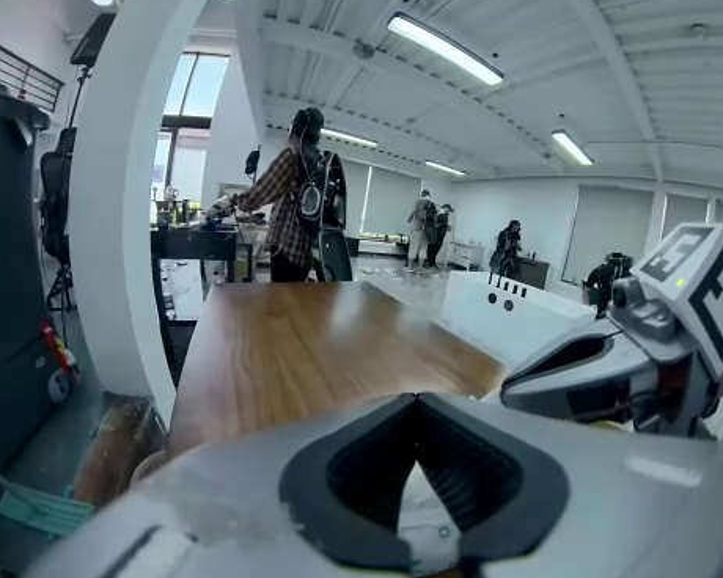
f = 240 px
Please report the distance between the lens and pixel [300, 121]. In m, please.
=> 1.131 metres
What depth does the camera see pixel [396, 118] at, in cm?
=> 339.6 centimetres
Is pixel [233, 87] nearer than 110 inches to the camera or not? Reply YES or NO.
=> NO
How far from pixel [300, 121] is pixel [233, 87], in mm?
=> 5342 millimetres
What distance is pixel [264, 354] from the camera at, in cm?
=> 45.0 centimetres
